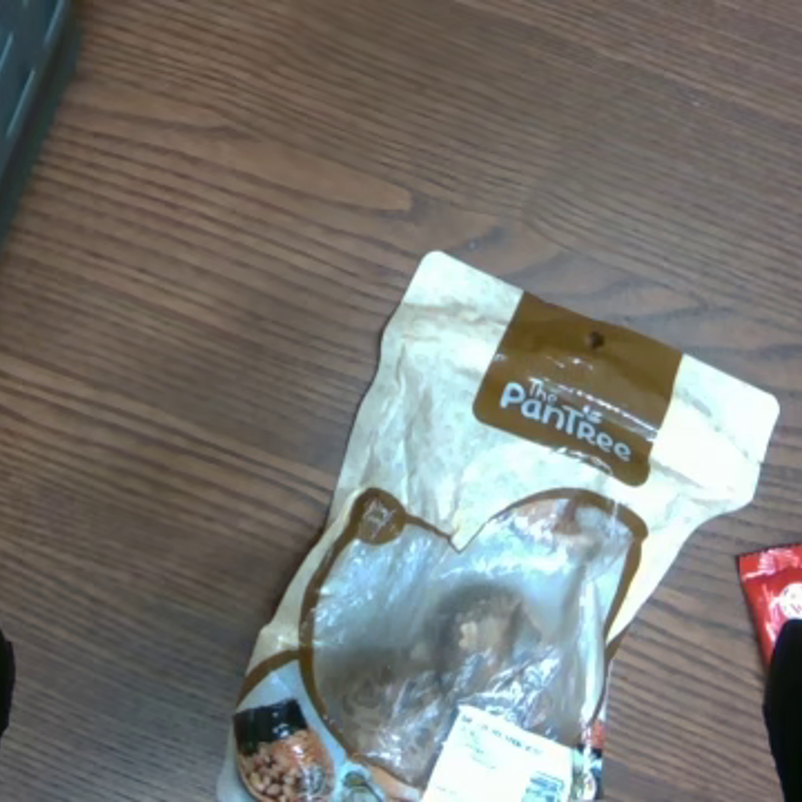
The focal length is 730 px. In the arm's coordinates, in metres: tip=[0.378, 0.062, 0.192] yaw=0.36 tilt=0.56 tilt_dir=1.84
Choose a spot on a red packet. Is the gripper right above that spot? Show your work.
Red packet: at (783, 571)
Spot straight below the gripper: (351, 540)
Offset right in the picture ≈ 0.176 m
Offset up in the picture ≈ -0.013 m
Picture right, in the arm's axes = (cos(yaw), sin(yaw)) = (cos(0.36), sin(0.36)) = (0.936, 0.352)
Picture up, in the arm's axes = (-sin(yaw), cos(yaw)) = (-0.352, 0.936)
Move = offset right × picture right + offset up × picture up = 0.176 × (0.936, 0.352) + (-0.013) × (-0.352, 0.936) = (0.169, 0.050) m
Target = tip + move = (0.378, 0.062) + (0.169, 0.050) = (0.547, 0.112) m
Length of the move = √(0.169² + 0.050²) = 0.176 m
Lined up (within 0.02 m)? 0.176 ≥ 0.02, so no
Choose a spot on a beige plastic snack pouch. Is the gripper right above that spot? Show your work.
Beige plastic snack pouch: at (553, 444)
Spot straight below the gripper: (351, 540)
Offset right in the picture ≈ 0.074 m
Offset up in the picture ≈ 0.037 m
Picture right, in the arm's axes = (cos(yaw), sin(yaw)) = (cos(0.36), sin(0.36)) = (0.936, 0.352)
Picture up, in the arm's axes = (-sin(yaw), cos(yaw)) = (-0.352, 0.936)
Move = offset right × picture right + offset up × picture up = 0.074 × (0.936, 0.352) + 0.037 × (-0.352, 0.936) = (0.056, 0.061) m
Target = tip + move = (0.378, 0.062) + (0.056, 0.061) = (0.434, 0.123) m
Length of the move = √(0.056² + 0.061²) = 0.083 m
Lined up (within 0.02 m)? 0.083 ≥ 0.02, so no
